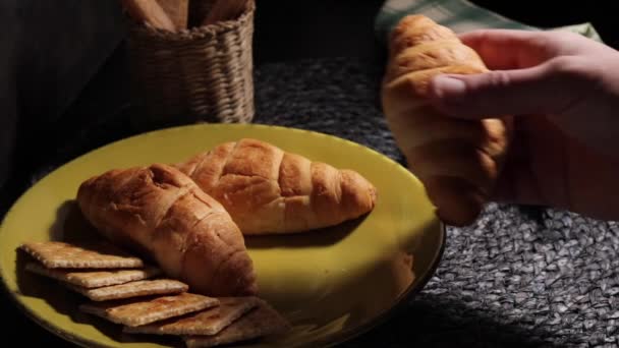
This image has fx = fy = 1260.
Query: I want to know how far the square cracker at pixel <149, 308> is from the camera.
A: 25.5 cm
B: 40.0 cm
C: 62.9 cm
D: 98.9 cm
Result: C
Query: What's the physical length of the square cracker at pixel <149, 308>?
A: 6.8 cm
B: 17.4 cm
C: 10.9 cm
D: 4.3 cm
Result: A
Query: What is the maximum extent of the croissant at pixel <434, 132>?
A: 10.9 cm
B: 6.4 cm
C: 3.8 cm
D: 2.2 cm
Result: A
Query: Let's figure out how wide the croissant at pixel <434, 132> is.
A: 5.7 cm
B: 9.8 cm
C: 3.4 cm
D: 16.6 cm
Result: A
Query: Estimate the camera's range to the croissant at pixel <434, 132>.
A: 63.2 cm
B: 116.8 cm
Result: A
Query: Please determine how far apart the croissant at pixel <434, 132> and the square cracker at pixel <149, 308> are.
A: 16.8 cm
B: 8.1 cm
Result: A
